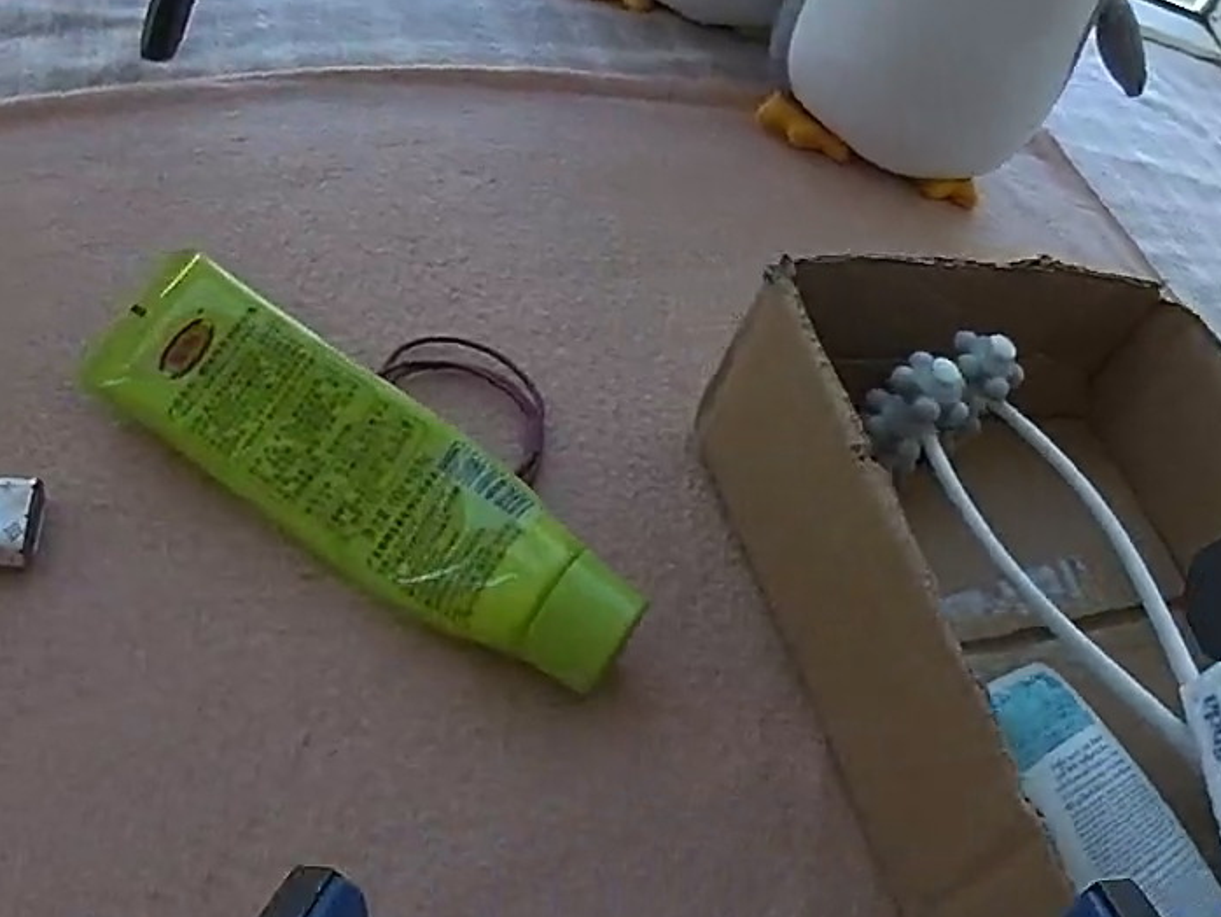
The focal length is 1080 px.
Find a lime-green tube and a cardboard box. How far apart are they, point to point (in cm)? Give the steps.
Lime-green tube: at (230, 377), depth ≈ 23.8 cm
Cardboard box: at (889, 606), depth ≈ 23.0 cm
Offset across the image ≈ 16.4 cm
Depth offset = 23.8 - 23.0 = 0.8 cm
Distance = √(offset across the image² + depth offset²) = √(16.4² + 0.8²) = 16.4 cm
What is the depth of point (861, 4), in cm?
36.5
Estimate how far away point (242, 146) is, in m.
0.31
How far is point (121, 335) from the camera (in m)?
0.24
